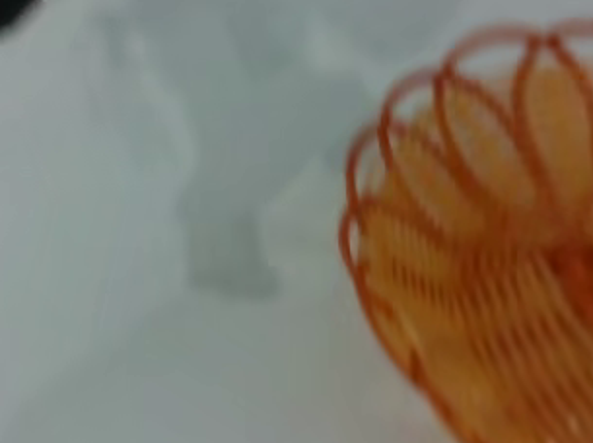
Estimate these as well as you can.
### how much further back is the spot at (380, 22) compared to the spot at (531, 92)
Give it in meters. Roughly is fine. Return JSON.
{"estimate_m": 0.13}

### Is the camera closer to the spot at (142, 166) than to the spot at (576, 68)? Return JSON.
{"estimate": false}

### I want to know how far the spot at (368, 204) is from the camera. Give it in meters. Roughly is fine. Return JSON.
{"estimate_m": 0.34}

### How far away from the viewer does the spot at (378, 220) sit in meters? Roughly is fine. Return JSON.
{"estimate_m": 0.34}

### The spot at (461, 30): less than 0.3 m from camera? Return JSON.
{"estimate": false}

